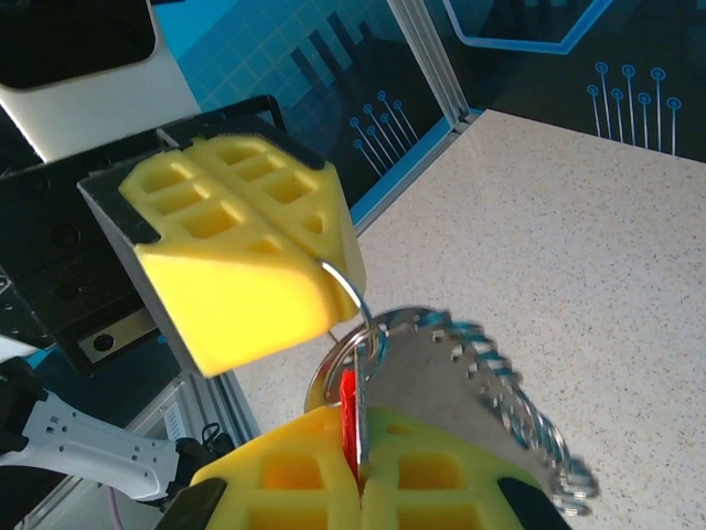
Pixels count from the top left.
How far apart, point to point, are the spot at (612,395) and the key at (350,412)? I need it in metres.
Roughly 0.488 metres.
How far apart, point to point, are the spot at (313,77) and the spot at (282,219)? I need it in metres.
Roughly 0.731 metres.
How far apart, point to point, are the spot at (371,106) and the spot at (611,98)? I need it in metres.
Roughly 0.405 metres.
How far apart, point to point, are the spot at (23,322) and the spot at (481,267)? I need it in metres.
Roughly 0.555 metres.
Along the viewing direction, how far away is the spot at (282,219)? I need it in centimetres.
That's 9.2 centimetres.
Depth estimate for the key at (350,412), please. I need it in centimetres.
About 7.7 centimetres.
